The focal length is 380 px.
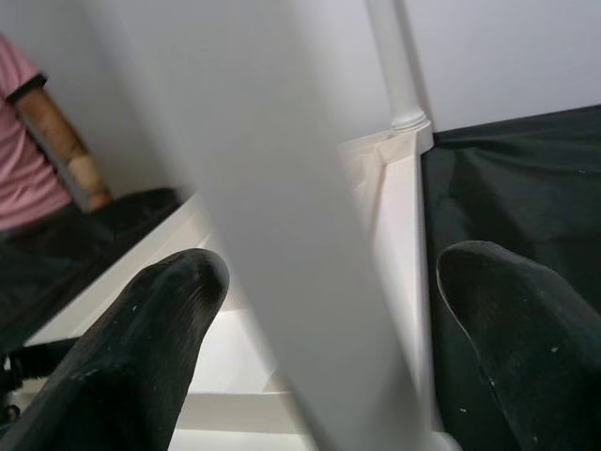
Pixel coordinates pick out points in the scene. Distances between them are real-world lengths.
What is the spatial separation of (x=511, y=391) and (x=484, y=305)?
0.055ft

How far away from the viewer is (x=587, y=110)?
0.45 meters

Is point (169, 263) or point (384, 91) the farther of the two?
point (384, 91)

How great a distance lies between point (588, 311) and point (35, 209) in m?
1.06

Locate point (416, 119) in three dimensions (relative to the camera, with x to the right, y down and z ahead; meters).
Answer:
(0.161, -0.140, 0.524)

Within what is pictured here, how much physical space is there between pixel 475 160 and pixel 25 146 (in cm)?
94.4

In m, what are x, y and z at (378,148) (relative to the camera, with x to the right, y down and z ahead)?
(0.111, -0.101, 0.533)

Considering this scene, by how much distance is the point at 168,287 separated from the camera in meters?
0.07

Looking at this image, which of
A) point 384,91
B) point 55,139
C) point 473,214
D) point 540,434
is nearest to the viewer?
point 540,434

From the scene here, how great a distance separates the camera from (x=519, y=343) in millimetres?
67

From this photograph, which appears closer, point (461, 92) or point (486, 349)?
point (486, 349)

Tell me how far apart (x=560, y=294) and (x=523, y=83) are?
0.49 m

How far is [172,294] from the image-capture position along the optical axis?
0.07 meters

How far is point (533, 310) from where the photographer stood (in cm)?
6.6

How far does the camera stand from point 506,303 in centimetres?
7.2

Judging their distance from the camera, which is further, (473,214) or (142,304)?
(473,214)

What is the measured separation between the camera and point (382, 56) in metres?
0.50

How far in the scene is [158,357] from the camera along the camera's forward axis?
6.4cm

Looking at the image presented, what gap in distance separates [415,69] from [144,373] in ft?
1.75

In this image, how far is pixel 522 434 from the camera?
6.7 centimetres

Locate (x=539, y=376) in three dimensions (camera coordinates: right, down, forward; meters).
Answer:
(0.040, 0.026, 0.062)

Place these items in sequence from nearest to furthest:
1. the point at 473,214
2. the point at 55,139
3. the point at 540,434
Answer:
the point at 540,434
the point at 473,214
the point at 55,139

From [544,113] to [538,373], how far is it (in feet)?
1.66
